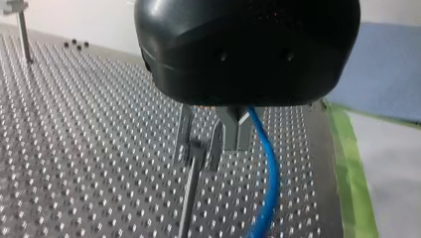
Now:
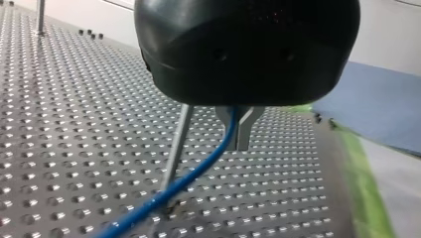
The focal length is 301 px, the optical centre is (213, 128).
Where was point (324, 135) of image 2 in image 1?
[315, 122]
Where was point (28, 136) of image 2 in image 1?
[53, 205]
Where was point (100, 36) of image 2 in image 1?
[86, 45]
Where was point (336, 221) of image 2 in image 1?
[326, 231]
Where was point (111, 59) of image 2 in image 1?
[103, 76]
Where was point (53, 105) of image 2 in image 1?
[65, 160]
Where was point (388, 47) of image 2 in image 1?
out of view
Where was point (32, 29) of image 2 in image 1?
[19, 56]
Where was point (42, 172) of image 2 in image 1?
out of view
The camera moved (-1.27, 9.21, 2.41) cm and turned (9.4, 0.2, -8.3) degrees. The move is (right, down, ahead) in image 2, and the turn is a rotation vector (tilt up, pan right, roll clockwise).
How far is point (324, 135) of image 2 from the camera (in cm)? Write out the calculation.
In image 1: (315, 122)
Lens distortion: small
With the camera's turn undone = (315, 122) rotated by (-9.4, -0.2, 8.3) degrees = (311, 187)
Shift in y = 187 - 135 = 52 px
Pixels from centre = 187 - 128 = 59 px
Depth = (focal length * move down - pixels from centre * move ahead) / shift = (301 * 9.21 - 59 * 2.41) / 52 = (2772.21 - 142.19) / 52 = 2630.02 / 52 = 50.6 cm
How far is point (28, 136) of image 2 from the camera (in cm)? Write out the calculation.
In image 1: (53, 205)
Lens distortion: small
With the camera's turn undone = (53, 205) rotated by (-9.4, -0.2, 8.3) degrees = (30, 234)
Shift in y = 234 - 136 = 98 px
Pixels from centre = 234 - 128 = 106 px
Depth = (focal length * move down - pixels from centre * move ahead) / shift = (301 * 9.21 - 106 * 2.41) / 98 = (2772.21 - 255.46) / 98 = 2516.75 / 98 = 25.7 cm
